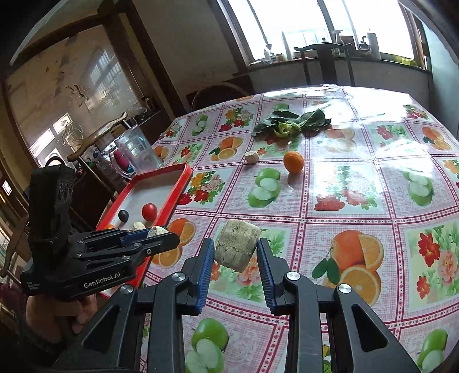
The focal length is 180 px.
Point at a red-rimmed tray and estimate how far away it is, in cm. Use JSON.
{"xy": [161, 187], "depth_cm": 38.6}
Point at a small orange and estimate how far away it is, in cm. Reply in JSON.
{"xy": [294, 162], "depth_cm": 25.1}
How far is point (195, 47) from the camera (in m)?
1.241
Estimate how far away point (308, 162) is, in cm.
27.4
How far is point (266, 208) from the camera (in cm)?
24.0
